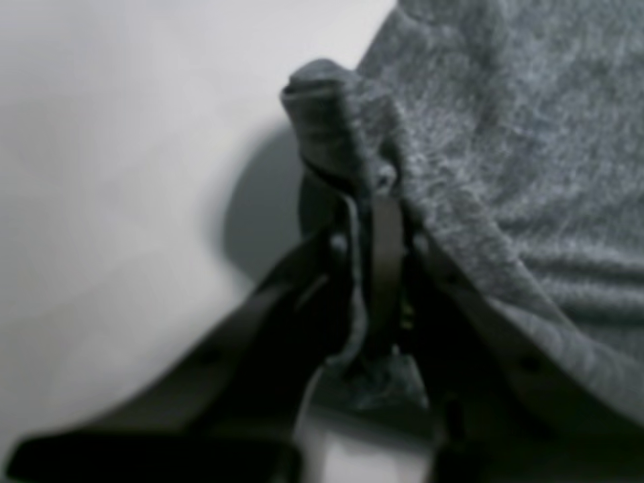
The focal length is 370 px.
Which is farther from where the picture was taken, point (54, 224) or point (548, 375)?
point (54, 224)

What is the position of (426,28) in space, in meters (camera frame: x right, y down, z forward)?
(0.044, -0.090, 0.149)

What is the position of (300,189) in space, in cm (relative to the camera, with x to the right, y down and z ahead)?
(-0.8, -2.0, 14.3)

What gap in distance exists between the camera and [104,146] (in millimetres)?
134

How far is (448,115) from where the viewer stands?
0.480 ft

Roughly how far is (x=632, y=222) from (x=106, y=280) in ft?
0.711

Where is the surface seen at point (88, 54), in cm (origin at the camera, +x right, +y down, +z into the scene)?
(-7.9, -6.4, 13.5)

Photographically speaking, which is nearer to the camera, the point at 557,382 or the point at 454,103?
the point at 557,382

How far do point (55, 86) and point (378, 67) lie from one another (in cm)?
11.3

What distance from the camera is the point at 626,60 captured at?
16.1 cm

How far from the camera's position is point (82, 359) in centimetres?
13.0

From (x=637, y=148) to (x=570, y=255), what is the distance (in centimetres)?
7.0

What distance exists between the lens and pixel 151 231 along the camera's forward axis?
13.4cm

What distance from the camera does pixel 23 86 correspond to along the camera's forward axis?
132 mm

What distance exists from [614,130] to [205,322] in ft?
0.652

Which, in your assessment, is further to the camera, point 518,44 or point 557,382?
point 518,44

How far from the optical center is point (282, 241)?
14.0cm

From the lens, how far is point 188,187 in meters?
0.137

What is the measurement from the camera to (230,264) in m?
0.137

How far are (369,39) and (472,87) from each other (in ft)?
0.155

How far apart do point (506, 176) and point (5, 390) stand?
0.632 feet
